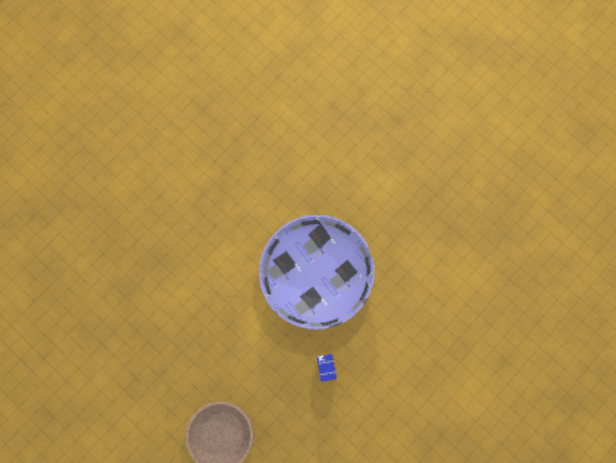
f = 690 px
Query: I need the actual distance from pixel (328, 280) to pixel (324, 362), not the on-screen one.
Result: 114 mm
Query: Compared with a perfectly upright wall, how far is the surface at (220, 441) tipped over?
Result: 90 degrees
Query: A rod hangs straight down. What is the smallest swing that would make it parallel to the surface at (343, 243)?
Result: 55 degrees
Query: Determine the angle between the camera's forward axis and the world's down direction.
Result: 11 degrees
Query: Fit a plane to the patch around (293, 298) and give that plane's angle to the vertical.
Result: 61 degrees
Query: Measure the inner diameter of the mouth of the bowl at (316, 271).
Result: 137 mm
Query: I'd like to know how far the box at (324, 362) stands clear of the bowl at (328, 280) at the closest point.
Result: 31 mm
